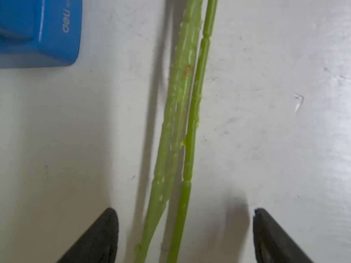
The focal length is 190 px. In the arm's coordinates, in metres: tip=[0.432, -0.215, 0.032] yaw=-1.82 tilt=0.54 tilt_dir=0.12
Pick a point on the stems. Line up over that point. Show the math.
Stems: pixel (180, 119)
Where the gripper would land: (191, 208)
Offset right in the image ~ -0.005 m
Offset up in the image ~ 0.047 m
Image right, in the arm's axes = (cos(yaw), sin(yaw)) = (cos(-1.82), sin(-1.82)) = (-0.247, -0.969)
Image up, in the arm's axes = (-sin(yaw), cos(yaw)) = (0.969, -0.247)
Move = offset right * image right + offset up * image up = -0.005 * (-0.247, -0.969) + 0.047 * (0.969, -0.247) = (0.047, -0.007) m
Goal = tip + move = (0.432, -0.215) + (0.047, -0.007) = (0.479, -0.222) m
Length of the move = sqrt(0.047**2 + (-0.007)**2) = 0.048 m
Lined up before the move (within 0.02 m)? 0.048 >= 0.02, so no
